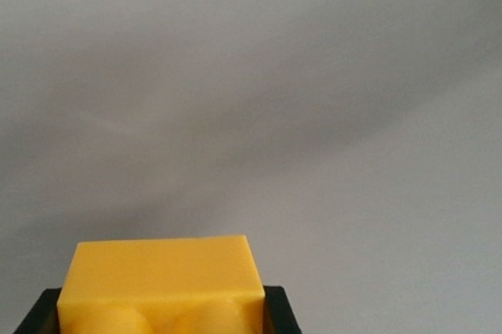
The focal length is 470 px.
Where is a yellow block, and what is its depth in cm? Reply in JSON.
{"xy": [151, 311], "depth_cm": 13.7}
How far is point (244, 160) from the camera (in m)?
0.26
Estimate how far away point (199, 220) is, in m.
0.27
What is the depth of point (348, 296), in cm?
30.8
